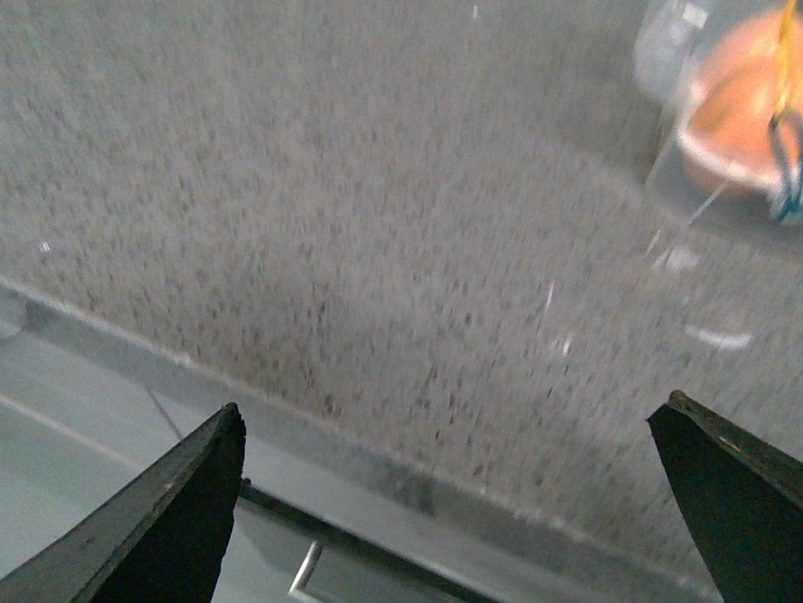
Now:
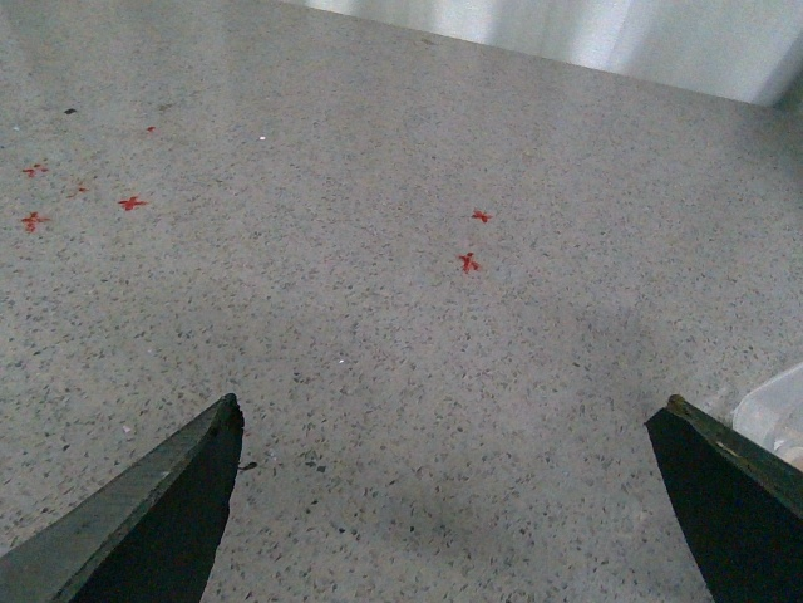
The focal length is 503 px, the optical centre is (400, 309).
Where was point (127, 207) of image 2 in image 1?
out of view
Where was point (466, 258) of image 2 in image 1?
out of view
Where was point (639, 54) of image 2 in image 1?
out of view
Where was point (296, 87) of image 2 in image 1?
out of view
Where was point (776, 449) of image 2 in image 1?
[703, 66]
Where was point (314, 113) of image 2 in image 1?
out of view
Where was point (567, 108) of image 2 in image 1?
out of view
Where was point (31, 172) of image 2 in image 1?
out of view
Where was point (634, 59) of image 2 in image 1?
out of view
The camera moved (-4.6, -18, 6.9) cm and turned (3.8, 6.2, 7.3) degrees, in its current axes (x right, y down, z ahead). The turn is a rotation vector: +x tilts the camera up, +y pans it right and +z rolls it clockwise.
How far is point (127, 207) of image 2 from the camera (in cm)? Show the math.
Match in image 1: out of view, so can't triangulate
Depth by eye ≈ 30.8 cm
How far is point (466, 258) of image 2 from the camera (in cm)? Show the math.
Match in image 1: out of view, so can't triangulate
Depth by eye ≈ 30.7 cm
